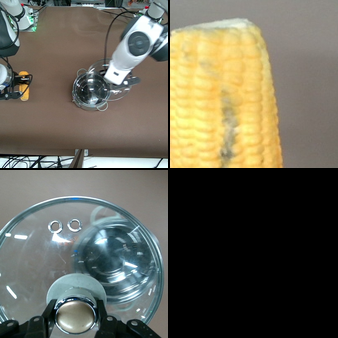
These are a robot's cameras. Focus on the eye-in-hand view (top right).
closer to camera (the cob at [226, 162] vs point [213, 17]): cob at [226, 162]
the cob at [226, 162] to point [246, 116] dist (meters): 0.018
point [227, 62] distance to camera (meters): 0.111
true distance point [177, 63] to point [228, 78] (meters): 0.019
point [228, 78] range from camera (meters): 0.111
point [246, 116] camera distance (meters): 0.114
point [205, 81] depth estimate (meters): 0.109
